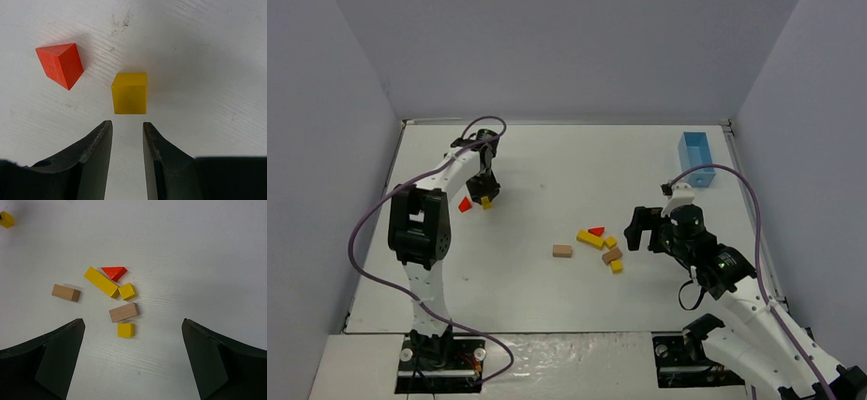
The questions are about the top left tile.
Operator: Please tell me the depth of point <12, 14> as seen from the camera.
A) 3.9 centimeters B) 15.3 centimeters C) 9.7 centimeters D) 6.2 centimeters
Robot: B) 15.3 centimeters
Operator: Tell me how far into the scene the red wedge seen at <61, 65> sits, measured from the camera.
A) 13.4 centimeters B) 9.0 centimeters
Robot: A) 13.4 centimeters
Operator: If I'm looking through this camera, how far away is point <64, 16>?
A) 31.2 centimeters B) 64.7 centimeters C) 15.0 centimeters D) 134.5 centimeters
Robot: C) 15.0 centimeters
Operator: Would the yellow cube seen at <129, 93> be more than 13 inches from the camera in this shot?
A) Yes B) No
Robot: B) No
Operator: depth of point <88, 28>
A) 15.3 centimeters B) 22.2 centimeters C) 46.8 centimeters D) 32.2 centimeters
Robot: A) 15.3 centimeters
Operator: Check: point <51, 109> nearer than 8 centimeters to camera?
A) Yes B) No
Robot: B) No
